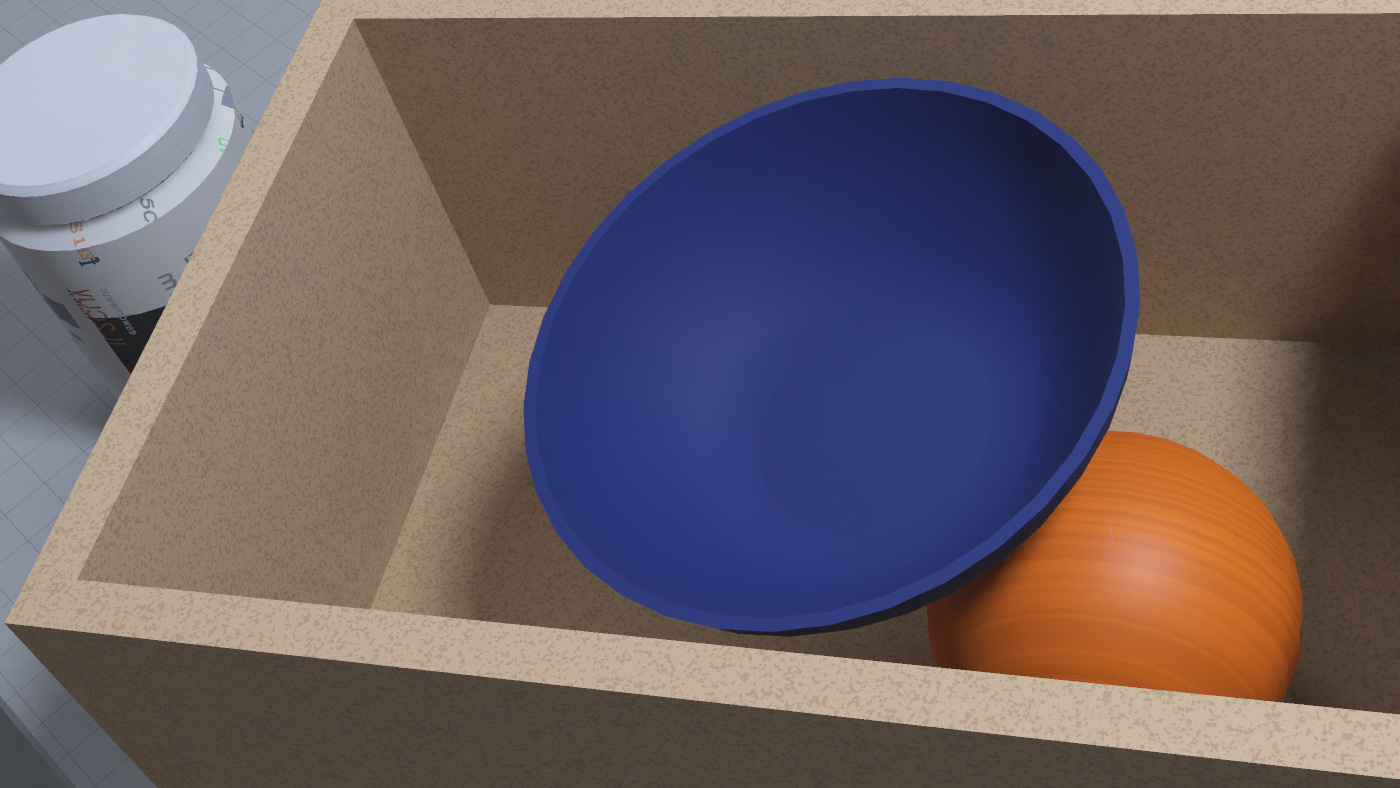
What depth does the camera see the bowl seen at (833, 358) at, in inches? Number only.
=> 19.1
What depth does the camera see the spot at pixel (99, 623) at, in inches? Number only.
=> 17.0
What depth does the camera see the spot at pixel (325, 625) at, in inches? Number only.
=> 16.4
